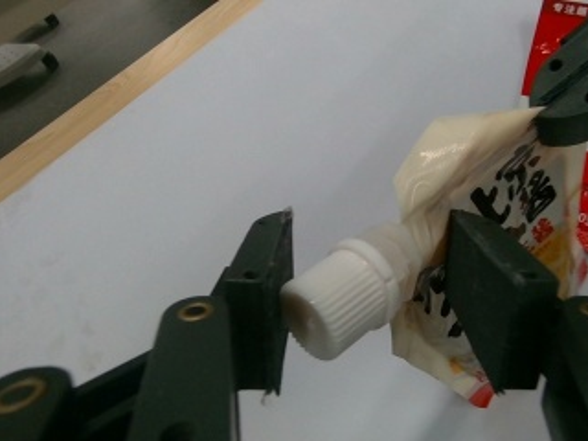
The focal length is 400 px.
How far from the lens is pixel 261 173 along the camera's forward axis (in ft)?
0.975

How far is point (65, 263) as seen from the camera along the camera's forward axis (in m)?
0.294

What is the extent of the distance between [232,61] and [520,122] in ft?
1.078

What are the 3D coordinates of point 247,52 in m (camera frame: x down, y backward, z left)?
(-0.160, -0.384, 0.044)

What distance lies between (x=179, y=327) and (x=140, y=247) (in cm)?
23.6

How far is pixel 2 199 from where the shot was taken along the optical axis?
1.221ft

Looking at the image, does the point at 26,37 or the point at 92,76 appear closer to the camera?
the point at 92,76

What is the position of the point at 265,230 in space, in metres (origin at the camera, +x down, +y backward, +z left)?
(0.002, -0.094, 0.006)

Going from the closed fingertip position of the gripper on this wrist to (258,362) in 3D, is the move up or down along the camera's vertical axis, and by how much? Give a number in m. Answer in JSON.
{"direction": "down", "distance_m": 0.020}

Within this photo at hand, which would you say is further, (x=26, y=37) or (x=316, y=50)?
(x=26, y=37)

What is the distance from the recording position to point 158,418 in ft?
0.164

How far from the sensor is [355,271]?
0.095 meters

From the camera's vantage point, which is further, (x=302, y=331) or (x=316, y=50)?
(x=316, y=50)

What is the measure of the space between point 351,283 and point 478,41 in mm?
318

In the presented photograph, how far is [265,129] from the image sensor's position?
0.322 meters

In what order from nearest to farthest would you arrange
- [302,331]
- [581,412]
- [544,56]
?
1. [581,412]
2. [302,331]
3. [544,56]

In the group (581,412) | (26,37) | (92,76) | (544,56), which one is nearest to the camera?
(581,412)

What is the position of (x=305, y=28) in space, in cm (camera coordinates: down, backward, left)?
(-18.5, -38.4, -1.2)

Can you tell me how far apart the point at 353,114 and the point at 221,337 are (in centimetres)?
27.1

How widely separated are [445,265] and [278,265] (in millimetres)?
41

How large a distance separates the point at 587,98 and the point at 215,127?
28.1cm

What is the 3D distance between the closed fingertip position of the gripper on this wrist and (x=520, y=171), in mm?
52

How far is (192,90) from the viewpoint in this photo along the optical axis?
0.370 metres

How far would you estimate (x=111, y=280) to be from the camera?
0.277 meters

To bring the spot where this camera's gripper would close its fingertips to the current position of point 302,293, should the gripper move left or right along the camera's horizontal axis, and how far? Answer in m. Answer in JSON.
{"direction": "left", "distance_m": 0.018}

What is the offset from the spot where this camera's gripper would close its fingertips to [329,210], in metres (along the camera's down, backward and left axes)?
(-0.014, -0.154, -0.005)

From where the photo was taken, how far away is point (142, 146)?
1.127 ft
